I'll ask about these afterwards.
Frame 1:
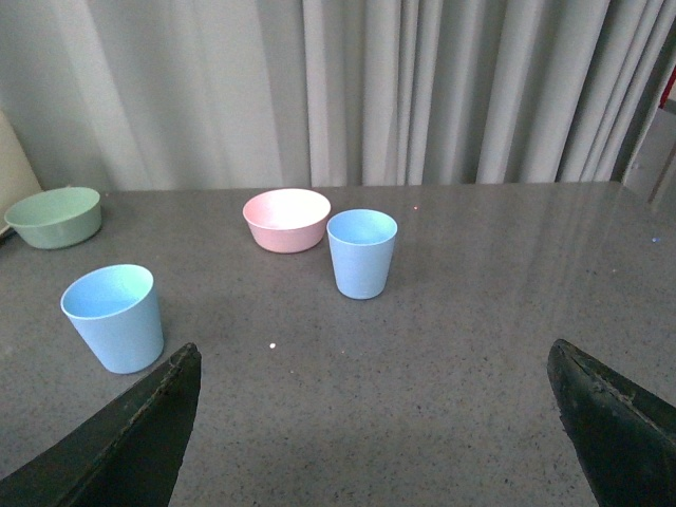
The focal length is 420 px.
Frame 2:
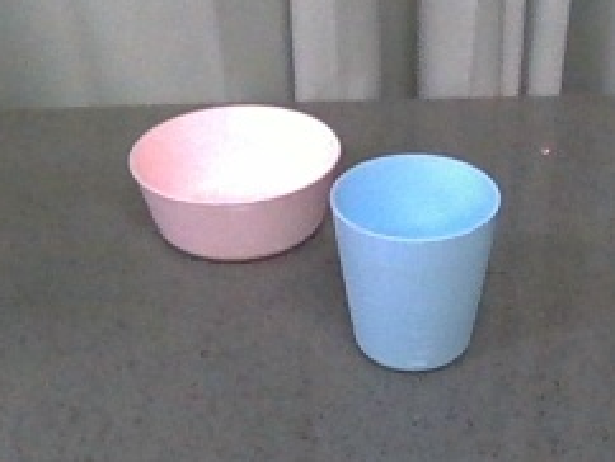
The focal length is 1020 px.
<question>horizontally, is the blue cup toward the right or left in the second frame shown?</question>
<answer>right</answer>
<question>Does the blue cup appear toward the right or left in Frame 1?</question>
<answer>left</answer>
